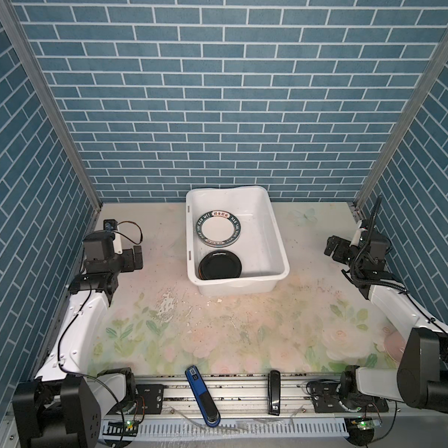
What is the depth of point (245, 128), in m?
0.993
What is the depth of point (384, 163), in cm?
109.4
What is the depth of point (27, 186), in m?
0.814
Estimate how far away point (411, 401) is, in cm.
44.1
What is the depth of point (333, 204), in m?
1.251
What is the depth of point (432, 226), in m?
0.849
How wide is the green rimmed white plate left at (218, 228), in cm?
18.6
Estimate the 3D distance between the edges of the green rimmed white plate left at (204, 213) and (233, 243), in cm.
18.7
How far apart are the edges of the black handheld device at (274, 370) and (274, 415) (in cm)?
10.3
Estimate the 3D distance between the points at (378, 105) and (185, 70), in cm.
65.6
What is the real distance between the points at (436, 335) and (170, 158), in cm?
95.3
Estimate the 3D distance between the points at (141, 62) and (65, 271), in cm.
76.6
